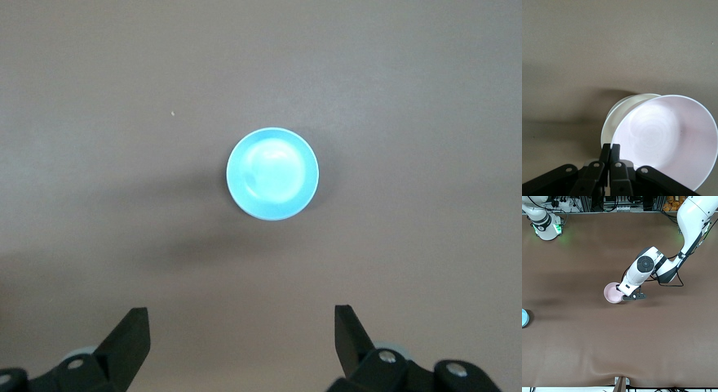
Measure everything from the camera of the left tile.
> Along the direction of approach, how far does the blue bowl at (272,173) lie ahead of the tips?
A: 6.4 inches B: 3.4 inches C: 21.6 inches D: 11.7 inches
D
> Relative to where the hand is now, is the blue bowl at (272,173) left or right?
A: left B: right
B
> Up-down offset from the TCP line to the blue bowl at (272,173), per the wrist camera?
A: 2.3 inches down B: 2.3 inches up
B
